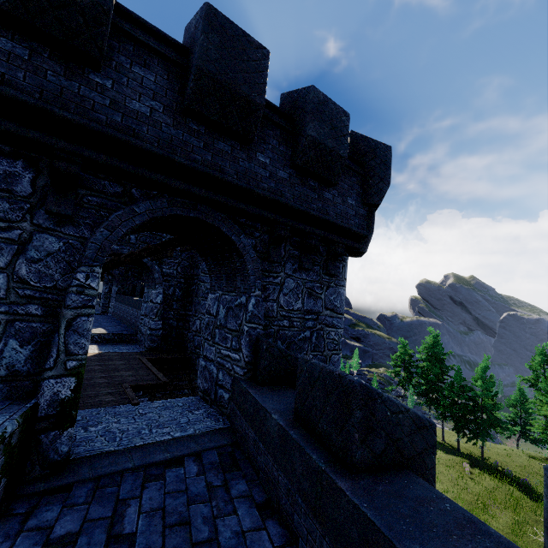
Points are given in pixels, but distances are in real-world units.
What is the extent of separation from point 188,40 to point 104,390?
26.4 feet

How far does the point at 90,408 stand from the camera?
589cm

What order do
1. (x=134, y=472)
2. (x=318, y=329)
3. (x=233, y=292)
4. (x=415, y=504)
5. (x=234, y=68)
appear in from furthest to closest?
(x=318, y=329) > (x=233, y=292) > (x=234, y=68) > (x=134, y=472) > (x=415, y=504)

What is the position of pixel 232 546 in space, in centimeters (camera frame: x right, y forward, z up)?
(-45, 299, -298)

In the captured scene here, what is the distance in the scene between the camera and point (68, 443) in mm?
3955

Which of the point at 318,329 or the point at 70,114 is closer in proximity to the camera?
the point at 70,114

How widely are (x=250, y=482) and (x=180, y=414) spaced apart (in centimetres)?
258

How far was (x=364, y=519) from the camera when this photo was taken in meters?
2.24

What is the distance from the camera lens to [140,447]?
464 centimetres

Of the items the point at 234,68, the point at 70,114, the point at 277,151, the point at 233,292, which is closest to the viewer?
the point at 70,114

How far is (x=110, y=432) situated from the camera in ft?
16.3

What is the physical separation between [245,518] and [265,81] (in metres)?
6.96

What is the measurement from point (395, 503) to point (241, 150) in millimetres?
5712

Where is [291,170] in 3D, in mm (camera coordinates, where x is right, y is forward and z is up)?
(402, 6281, 2365)

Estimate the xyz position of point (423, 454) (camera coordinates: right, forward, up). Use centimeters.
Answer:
(170, 312, -205)

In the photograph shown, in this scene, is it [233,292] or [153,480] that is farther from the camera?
[233,292]

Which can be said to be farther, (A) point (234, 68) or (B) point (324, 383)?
(A) point (234, 68)

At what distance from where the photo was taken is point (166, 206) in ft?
16.3

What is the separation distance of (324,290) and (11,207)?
6.40m

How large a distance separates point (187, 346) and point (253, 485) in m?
9.33

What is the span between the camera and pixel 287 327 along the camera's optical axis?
264 inches

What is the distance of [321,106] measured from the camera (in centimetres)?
618

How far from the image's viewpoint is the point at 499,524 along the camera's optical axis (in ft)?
58.2
